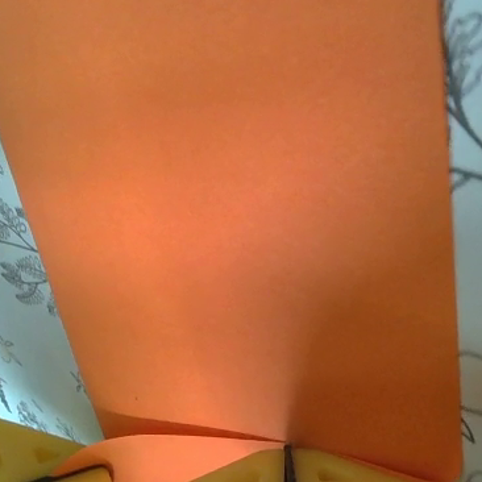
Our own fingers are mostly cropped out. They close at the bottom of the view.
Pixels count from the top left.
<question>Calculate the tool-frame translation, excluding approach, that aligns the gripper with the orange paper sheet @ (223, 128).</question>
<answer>left 0.4 in, then up 2.3 in</answer>
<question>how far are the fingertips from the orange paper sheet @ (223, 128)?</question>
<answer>2.4 in</answer>
